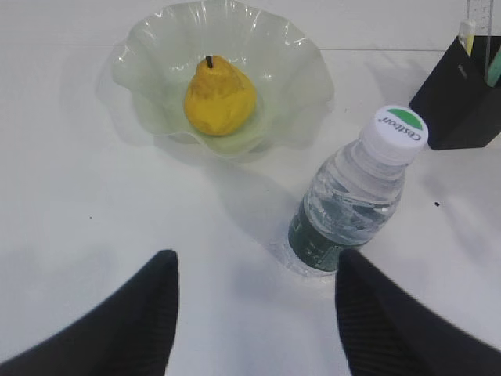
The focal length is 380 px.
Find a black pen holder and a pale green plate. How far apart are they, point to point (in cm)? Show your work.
Black pen holder: pixel (458, 106), depth ~ 39.7 cm
Pale green plate: pixel (164, 48), depth ~ 42.5 cm
Difference across the image ~ 31.4 cm
Depth difference = 42.5 - 39.7 = 2.8 cm
Total distance = sqrt(difference across the image**2 + depth difference**2) = sqrt(31.4**2 + 2.8**2) = 31.5 cm
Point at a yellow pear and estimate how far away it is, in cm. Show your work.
Position in the image: (221, 95)
Edge pixels: (196, 127), (238, 70)
Apparent size = sqrt((238 - 196)**2 + (127 - 70)**2) = 71 px
Physical size ~ 6.9 cm
Distance = focal length * physical size / apparent size = 380 * 6.9 / 71 = 36.9 cm
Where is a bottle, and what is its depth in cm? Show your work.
Position in the image: (352, 197)
Edge pixels: (325, 161), (393, 213)
Apparent size = sqrt((393 - 325)**2 + (213 - 161)**2) = 86 px
Physical size ~ 5.6 cm
Distance = focal length * physical size / apparent size = 380 * 5.6 / 86 = 24.7 cm
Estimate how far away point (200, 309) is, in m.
0.313
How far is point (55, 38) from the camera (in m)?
0.455
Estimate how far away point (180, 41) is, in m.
0.433
